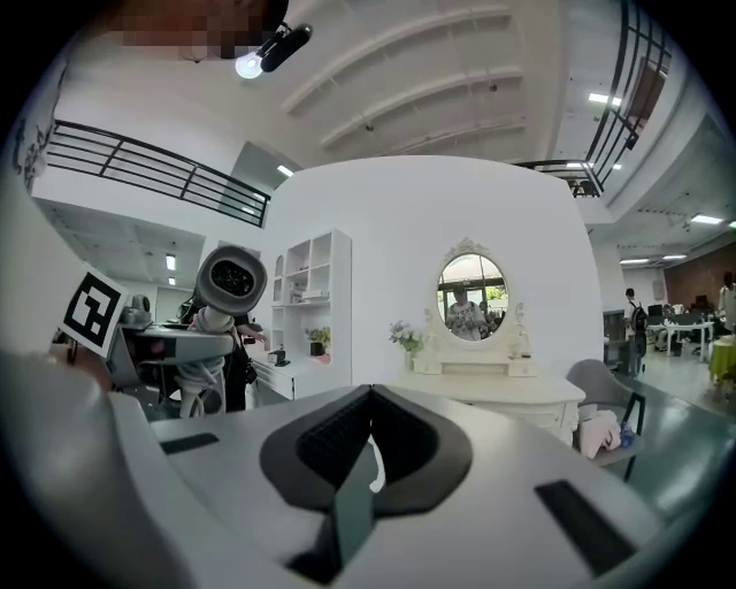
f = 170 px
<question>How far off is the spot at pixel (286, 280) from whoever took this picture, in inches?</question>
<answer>Depth: 67.8 in.</answer>
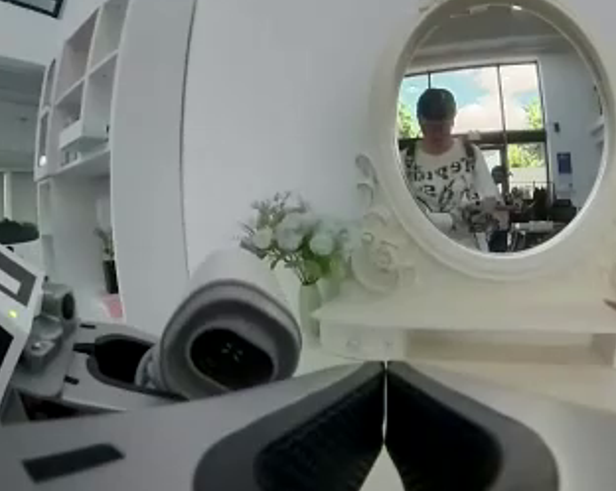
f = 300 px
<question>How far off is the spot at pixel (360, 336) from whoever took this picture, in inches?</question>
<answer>Depth: 21.5 in.</answer>
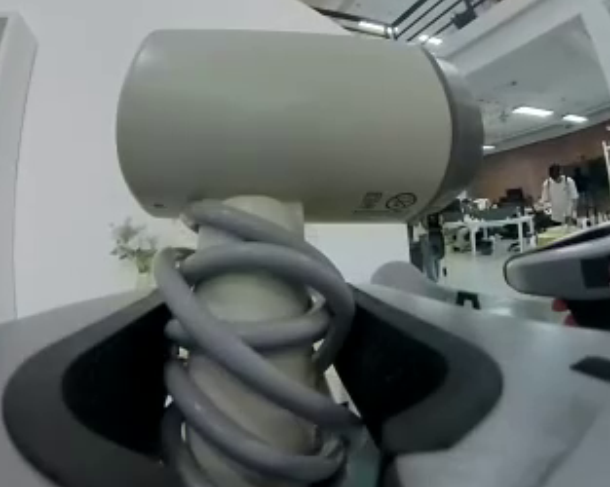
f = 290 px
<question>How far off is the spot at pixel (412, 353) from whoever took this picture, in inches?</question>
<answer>Depth: 3.2 in.</answer>
